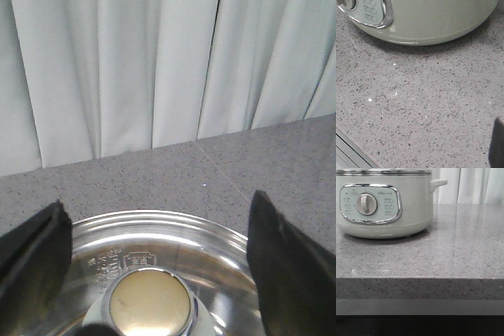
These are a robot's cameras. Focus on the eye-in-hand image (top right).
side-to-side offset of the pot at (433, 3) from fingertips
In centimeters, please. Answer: right: 2.7 cm
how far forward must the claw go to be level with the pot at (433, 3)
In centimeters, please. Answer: ~20.0 cm
